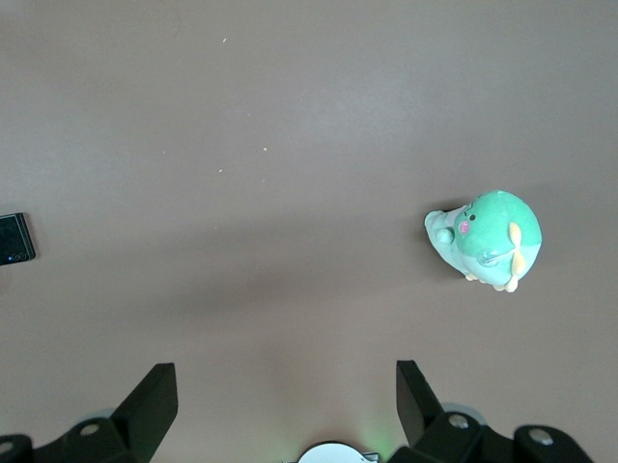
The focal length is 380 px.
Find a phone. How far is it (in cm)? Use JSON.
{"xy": [17, 237], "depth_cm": 63.5}
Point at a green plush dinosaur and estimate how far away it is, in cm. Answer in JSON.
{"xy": [487, 239], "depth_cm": 46.3}
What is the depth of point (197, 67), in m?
0.588
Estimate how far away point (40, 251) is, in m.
0.652
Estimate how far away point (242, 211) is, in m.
0.632
